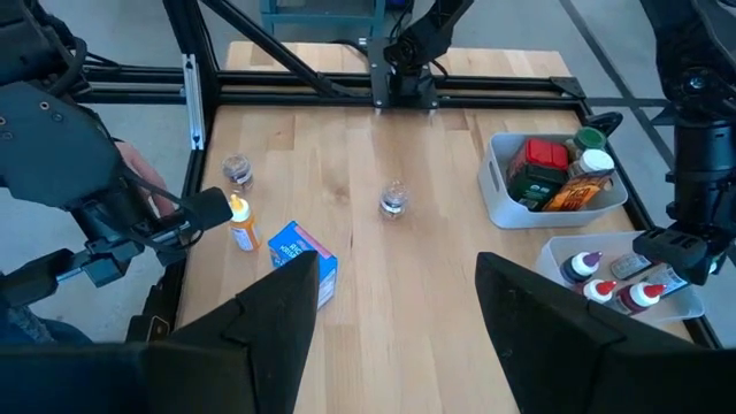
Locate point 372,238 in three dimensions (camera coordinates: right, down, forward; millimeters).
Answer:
(9, 52, 574)

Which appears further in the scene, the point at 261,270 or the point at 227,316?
the point at 261,270

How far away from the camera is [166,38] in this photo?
6.510 ft

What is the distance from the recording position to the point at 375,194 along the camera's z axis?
617 millimetres

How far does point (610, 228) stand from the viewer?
61.8 cm

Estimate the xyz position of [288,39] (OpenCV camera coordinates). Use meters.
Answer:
(-0.426, -0.897, 2.028)

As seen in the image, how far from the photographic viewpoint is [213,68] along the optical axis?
650 mm

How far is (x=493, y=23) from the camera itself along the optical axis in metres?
2.449

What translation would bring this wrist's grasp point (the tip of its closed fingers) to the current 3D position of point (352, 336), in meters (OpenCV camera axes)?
(-0.029, 0.156, 0.385)

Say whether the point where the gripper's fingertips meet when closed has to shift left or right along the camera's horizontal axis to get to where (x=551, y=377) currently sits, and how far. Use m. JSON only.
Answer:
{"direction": "right", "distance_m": 0.025}

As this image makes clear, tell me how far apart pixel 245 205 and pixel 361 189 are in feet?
0.681

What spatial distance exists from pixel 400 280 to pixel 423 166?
0.217 meters

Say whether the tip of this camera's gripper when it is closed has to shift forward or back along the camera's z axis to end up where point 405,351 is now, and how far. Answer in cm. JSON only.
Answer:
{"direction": "forward", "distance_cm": 38.1}

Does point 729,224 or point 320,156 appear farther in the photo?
point 320,156

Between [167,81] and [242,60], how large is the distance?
14.7 cm

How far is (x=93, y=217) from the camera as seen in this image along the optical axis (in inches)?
11.45

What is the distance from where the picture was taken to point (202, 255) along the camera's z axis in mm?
536

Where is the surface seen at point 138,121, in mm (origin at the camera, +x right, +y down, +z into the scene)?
(-1028, -374, 1672)

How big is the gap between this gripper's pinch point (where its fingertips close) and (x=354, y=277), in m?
0.438

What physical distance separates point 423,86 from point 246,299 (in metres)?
0.699

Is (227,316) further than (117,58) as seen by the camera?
No

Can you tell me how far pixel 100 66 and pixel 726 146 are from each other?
932 millimetres

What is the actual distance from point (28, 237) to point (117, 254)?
1.490 meters

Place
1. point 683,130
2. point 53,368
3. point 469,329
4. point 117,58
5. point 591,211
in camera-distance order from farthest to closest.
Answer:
1. point 117,58
2. point 591,211
3. point 469,329
4. point 683,130
5. point 53,368

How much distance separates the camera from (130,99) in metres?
0.669

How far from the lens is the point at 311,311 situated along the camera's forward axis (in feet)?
0.314

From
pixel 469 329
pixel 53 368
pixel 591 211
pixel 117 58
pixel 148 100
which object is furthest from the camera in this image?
pixel 117 58
